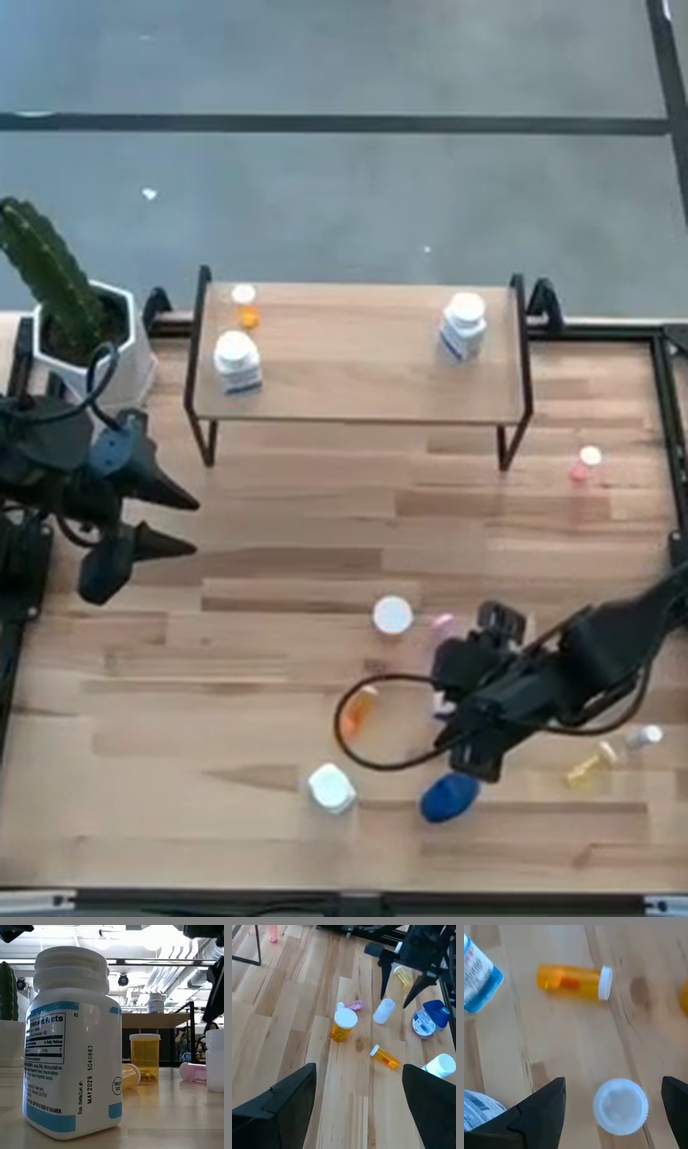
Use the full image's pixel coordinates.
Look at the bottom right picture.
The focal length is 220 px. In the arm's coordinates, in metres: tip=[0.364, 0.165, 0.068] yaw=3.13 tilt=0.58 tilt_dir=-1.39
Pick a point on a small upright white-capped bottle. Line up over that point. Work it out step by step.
Small upright white-capped bottle: pixel (620, 1105)
Where the gripper would land: (619, 1087)
Gap right in the picture ~ 0.001 m
Gap up in the picture ~ -0.010 m
Picture right, in the arm's axes = (cos(yaw), sin(yaw)) = (cos(3.13), sin(3.13)) = (-1.000, 0.012)
Picture up, in the arm's axes = (-sin(yaw), cos(yaw)) = (-0.012, -1.000)
Move = gap right * picture right + gap up * picture up = 0.001 * (-1.000, 0.012) + (-0.010) * (-0.012, -1.000) = (-0.001, 0.010) m
New position = tip + move = (0.364, 0.165) + (-0.001, 0.010) = (0.363, 0.175) m
Length of the move = sqrt((-0.001)**2 + 0.010**2) = 0.010 m
Lined up to begin with (within 0.02 m)? 0.010 < 0.02, so yes
